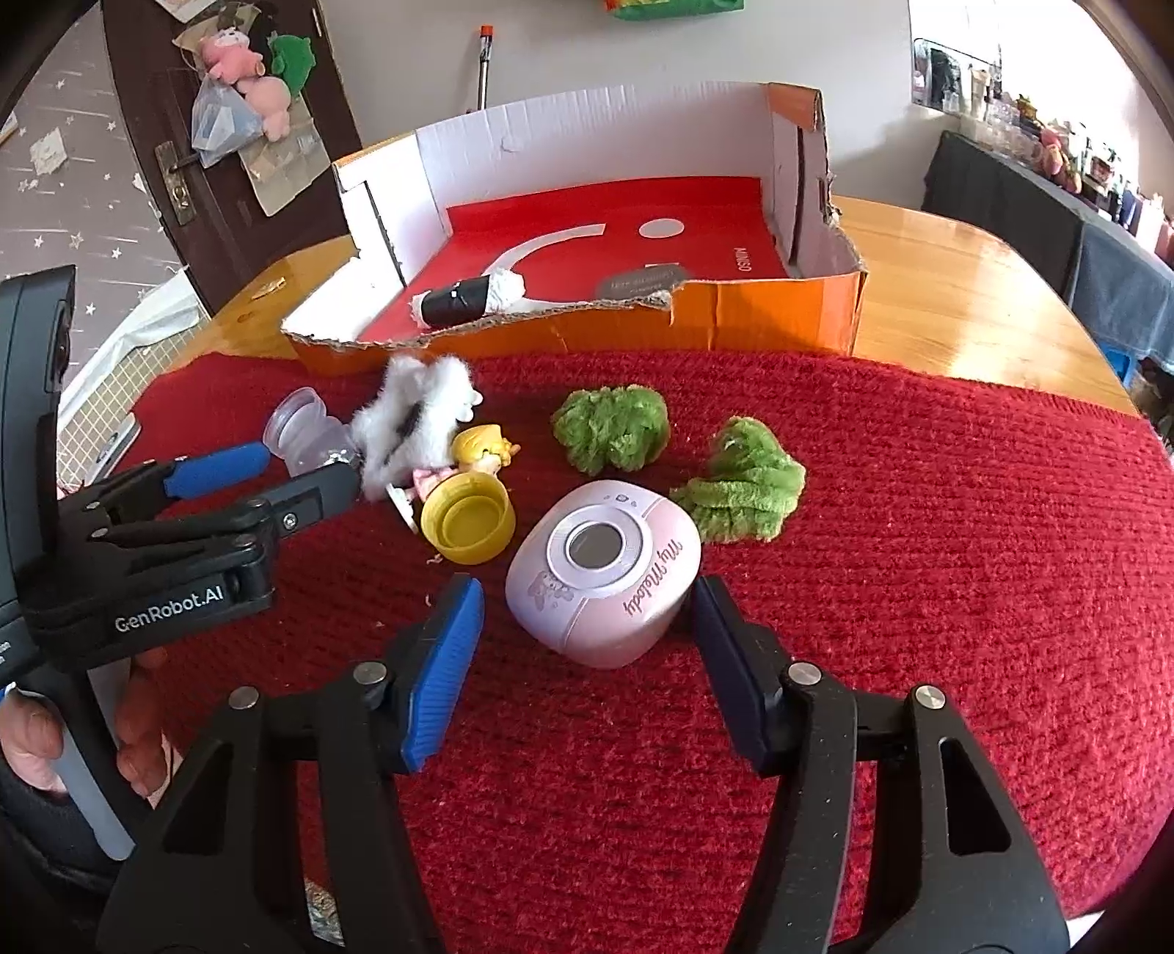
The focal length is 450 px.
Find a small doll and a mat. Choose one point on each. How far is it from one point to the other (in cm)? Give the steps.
Small doll: at (481, 452), depth ≈ 15.1 cm
Mat: at (918, 588), depth ≈ 10.7 cm
Difference across the image ≈ 14.3 cm
Depth difference = 15.1 - 10.7 = 4.4 cm
Total distance = √(difference across the image² + depth difference²) = √(14.3² + 4.4²) = 15.0 cm
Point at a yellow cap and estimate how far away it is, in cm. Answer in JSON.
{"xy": [470, 518], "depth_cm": 14.9}
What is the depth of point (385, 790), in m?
0.046
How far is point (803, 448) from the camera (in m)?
0.148
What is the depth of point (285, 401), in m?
0.205
